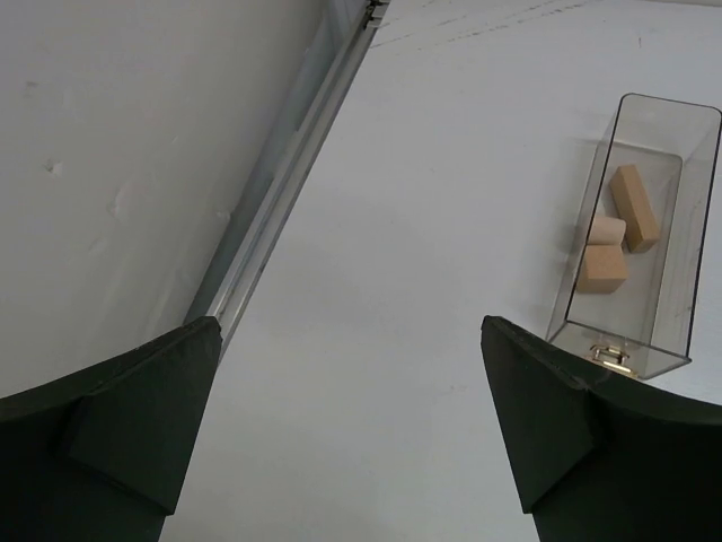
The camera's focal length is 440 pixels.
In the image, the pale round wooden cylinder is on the right.
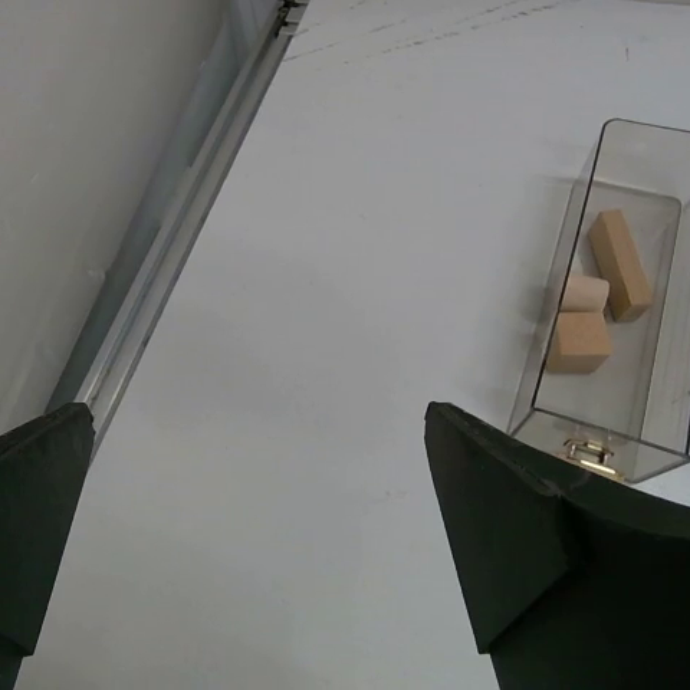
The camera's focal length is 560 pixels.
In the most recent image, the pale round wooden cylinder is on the right.
